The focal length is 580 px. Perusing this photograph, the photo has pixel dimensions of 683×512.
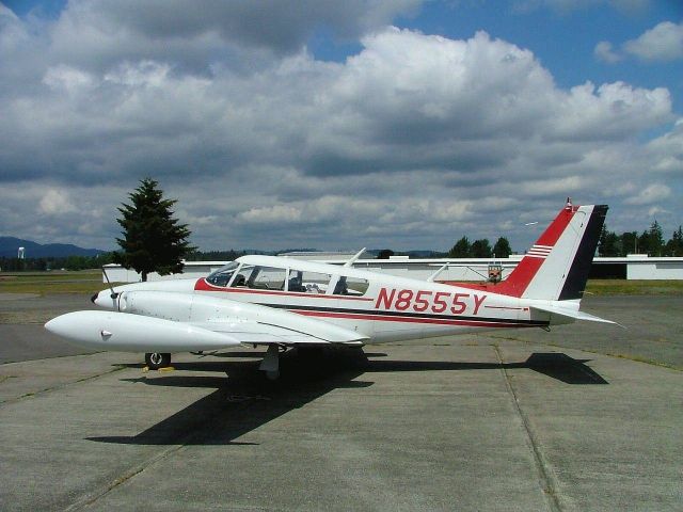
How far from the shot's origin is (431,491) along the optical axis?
5.63 meters

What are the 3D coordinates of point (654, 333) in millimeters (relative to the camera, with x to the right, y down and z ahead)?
(9563, 2362, 17734)

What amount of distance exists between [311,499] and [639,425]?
4.94 meters

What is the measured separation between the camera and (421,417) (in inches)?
330

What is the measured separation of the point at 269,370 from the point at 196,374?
231cm

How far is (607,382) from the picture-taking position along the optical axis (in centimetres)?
1060

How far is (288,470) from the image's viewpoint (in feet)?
20.6

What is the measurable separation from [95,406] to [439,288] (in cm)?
660

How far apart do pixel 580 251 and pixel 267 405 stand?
6834 mm

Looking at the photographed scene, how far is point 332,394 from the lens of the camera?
10047mm

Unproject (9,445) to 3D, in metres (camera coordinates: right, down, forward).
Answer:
(-4.14, 2.36, 7.23)

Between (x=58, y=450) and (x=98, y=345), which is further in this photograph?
(x=98, y=345)

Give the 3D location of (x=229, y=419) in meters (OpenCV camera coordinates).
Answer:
(-1.62, 2.39, 8.46)

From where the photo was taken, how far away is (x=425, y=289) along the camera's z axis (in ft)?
38.3

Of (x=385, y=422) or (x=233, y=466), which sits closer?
(x=233, y=466)

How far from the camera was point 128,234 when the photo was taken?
142ft

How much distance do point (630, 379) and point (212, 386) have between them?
7786 mm

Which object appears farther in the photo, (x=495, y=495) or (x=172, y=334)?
(x=172, y=334)

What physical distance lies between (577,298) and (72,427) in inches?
365

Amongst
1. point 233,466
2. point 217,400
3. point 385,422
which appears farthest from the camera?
point 217,400

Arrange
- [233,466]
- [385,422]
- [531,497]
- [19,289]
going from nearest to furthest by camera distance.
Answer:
[531,497]
[233,466]
[385,422]
[19,289]

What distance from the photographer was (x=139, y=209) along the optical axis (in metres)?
43.9

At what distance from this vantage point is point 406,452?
6820 mm
